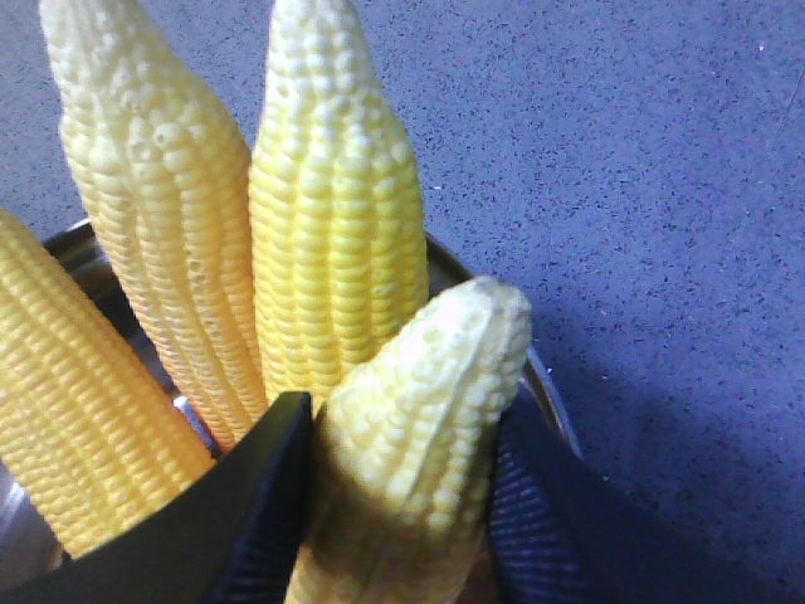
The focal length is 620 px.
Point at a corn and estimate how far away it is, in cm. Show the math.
Position in the image: (404, 453)
Opposite edges: (317, 423), (491, 465)
Apparent span = sqrt((491 - 317)^2 + (465 - 423)^2) = 179 px
Physical span ≈ 3.1 cm
Depth = focal length * physical span / apparent span = 620 * 3.1 / 179 = 10.7 cm
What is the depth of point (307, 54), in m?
0.12
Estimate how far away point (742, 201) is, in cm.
32.2
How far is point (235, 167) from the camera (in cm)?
15.4
